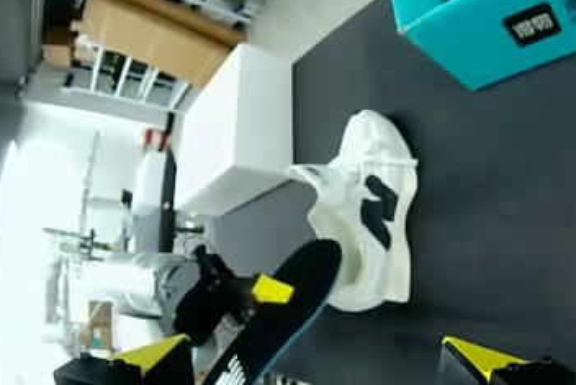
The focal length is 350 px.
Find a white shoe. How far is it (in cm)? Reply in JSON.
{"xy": [369, 185], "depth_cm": 44.6}
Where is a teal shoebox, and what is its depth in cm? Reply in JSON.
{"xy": [535, 27], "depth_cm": 26.4}
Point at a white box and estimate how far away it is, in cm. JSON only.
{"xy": [238, 136], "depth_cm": 63.5}
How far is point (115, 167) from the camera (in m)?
4.449
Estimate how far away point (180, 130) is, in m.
4.733
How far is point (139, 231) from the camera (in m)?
2.048
